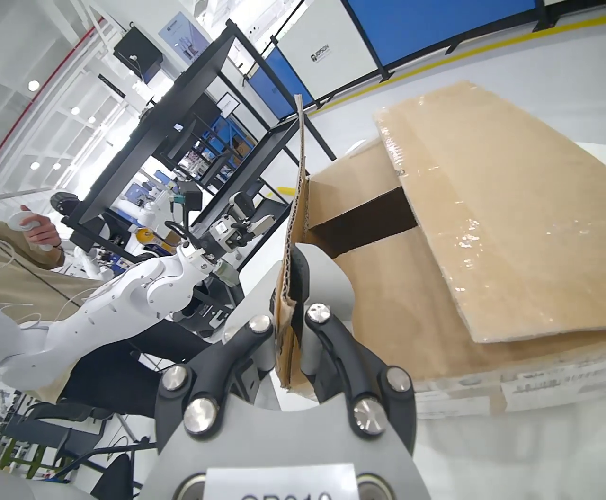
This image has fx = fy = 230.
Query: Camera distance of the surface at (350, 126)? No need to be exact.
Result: Approx. 2.3 m
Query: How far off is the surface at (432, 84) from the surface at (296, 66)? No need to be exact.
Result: Approx. 2.1 m
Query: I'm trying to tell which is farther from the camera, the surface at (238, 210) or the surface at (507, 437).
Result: The surface at (238, 210)
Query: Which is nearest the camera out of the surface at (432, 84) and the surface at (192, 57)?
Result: The surface at (432, 84)
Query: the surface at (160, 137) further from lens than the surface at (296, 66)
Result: No
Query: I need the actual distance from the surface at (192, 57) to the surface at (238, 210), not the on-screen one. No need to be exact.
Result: Approx. 4.1 m
